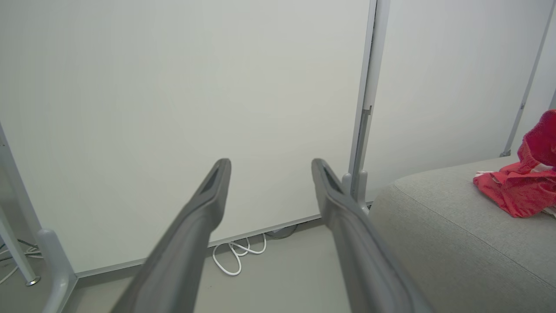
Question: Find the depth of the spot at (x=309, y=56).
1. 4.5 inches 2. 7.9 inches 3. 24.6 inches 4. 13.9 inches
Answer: 3.

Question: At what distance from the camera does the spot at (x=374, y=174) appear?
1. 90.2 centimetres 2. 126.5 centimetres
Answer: 1.

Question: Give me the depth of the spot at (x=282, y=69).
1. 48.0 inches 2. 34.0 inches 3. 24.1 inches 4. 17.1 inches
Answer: 3.

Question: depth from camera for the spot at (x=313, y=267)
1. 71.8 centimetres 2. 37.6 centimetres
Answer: 1.

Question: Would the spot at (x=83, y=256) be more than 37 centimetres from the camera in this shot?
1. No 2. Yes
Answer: 2.

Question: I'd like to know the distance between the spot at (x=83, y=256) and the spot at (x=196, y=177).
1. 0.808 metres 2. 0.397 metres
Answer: 2.

